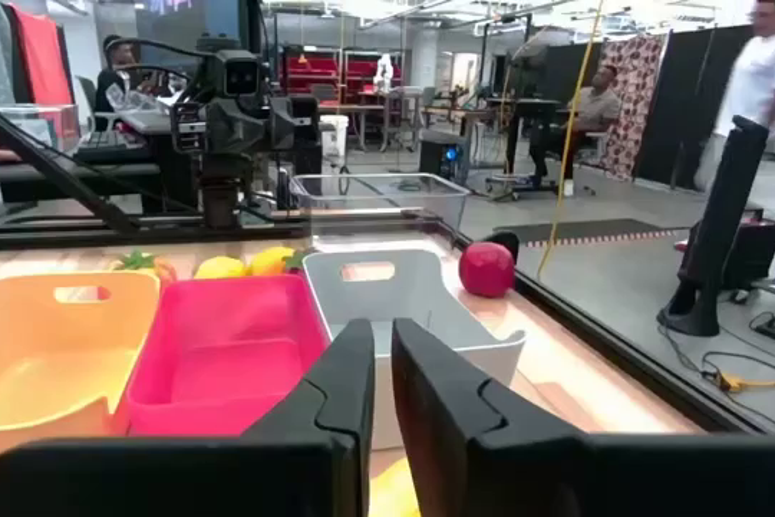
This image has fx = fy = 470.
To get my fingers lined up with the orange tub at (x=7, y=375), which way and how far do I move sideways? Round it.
11 in left

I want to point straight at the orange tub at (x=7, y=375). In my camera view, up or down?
down

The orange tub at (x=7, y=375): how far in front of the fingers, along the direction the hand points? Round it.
9 in

